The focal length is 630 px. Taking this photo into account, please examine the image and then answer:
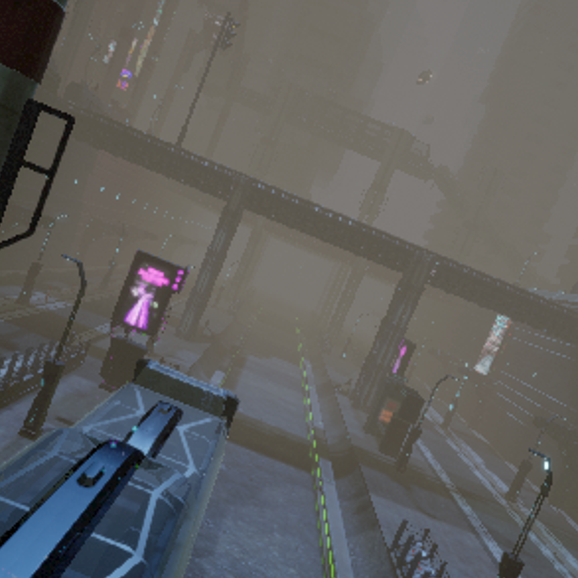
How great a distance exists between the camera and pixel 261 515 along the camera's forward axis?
2307 centimetres

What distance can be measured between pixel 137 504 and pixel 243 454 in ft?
56.8

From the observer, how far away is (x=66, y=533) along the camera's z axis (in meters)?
5.53

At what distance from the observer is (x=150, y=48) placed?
69490mm

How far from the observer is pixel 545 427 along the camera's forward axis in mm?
35664

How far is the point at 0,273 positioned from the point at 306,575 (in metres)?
30.9

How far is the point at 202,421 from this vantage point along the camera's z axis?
13.2 meters

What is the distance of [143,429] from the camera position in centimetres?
1063

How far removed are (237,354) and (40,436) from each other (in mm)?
32962

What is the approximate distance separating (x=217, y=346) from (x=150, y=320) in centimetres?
2389

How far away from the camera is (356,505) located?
87.8ft

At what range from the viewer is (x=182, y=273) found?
1041 inches

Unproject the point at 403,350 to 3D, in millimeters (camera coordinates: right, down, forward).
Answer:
(7422, 4127, 41218)

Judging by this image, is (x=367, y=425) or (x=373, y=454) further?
(x=367, y=425)

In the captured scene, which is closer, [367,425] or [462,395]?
[367,425]

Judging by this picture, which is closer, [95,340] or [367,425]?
[95,340]

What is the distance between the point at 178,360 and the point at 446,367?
39828 millimetres

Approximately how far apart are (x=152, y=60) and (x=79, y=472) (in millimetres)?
70069

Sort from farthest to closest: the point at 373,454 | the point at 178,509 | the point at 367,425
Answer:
the point at 367,425 > the point at 373,454 > the point at 178,509

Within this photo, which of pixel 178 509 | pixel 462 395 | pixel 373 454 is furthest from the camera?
pixel 462 395

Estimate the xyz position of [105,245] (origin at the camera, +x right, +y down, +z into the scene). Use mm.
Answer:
(-18785, -4217, 64388)

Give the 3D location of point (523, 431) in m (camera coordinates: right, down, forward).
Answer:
(17.94, 11.04, 48.16)

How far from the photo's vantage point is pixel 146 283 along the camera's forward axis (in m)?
26.6
